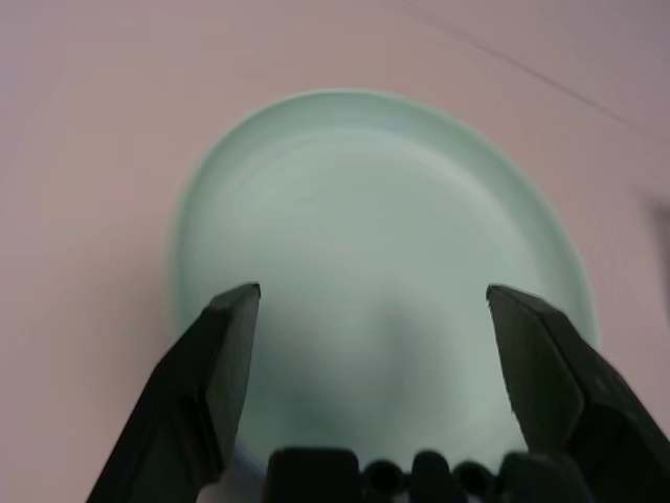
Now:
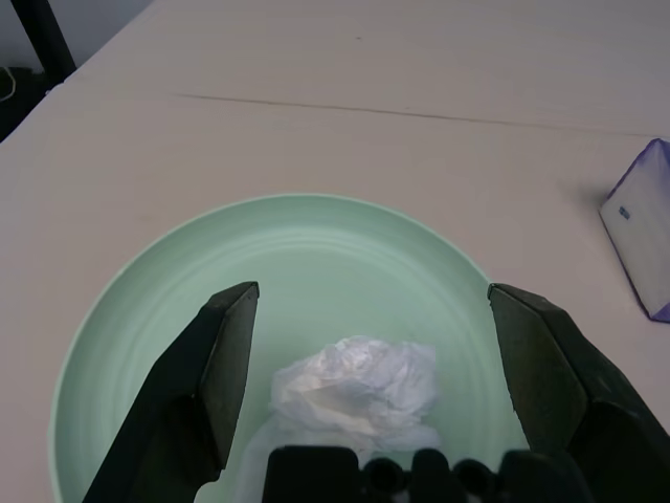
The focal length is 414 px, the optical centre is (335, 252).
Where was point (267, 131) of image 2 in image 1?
[383, 26]
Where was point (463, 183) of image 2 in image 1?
[553, 157]
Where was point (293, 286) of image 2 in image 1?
[389, 194]
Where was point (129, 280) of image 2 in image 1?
[250, 129]
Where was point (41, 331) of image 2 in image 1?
[136, 147]
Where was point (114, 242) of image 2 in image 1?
[216, 83]
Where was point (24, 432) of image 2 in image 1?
[115, 237]
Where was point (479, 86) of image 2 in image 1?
[594, 64]
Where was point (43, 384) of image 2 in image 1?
[135, 199]
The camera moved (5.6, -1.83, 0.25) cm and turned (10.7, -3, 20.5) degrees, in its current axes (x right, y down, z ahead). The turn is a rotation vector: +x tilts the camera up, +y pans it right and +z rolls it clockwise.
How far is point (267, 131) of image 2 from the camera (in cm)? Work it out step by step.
Same point in image 1: (383, 26)
Lens distortion: small
Corrected for the turn = (383, 26) rotated by (-10.7, 3, -20.5) degrees = (337, 110)
Shift in x = 337 − 267 = 70 px
Pixels from centre = 337 − 335 = 2 px
Depth = (focal length × move right − pixels from centre × move ahead) / shift = (414 × 5.6 − 2 × 0.25) / 70 = (2318.4 − 0.5) / 70 = 2317.9 / 70 = 33.1 cm
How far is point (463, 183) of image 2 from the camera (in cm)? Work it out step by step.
Same point in image 1: (553, 157)
Lens distortion: small
Corrected for the turn = (553, 157) rotated by (-10.7, 3, -20.5) degrees = (538, 161)
Shift in x = 538 − 463 = 75 px
Pixels from centre = 538 − 335 = 203 px
Depth = (focal length × move right − pixels from centre × move ahead) / shift = (414 × 5.6 − 203 × 0.25) / 75 = (2318.4 − 50.75) / 75 = 2267.65 / 75 = 30.2 cm
